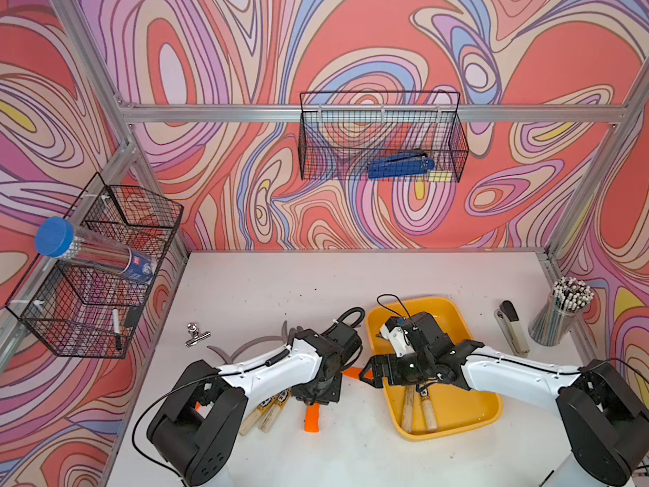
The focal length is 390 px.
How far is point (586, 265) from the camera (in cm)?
110.6
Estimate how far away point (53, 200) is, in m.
0.724
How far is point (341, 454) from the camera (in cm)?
84.4
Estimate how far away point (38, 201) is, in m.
0.690
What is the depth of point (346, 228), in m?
1.207
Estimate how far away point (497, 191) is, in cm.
111.5
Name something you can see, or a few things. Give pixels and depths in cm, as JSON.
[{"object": "blue tool in basket", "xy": [419, 161], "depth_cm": 88.1}, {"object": "clear bottle blue cap", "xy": [56, 238], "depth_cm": 63.4}, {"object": "cup of pencils", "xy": [569, 296], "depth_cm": 88.2}]
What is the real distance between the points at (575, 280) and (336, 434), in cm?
66.3
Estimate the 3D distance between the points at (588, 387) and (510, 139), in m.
0.711
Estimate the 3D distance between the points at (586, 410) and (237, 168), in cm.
95.6
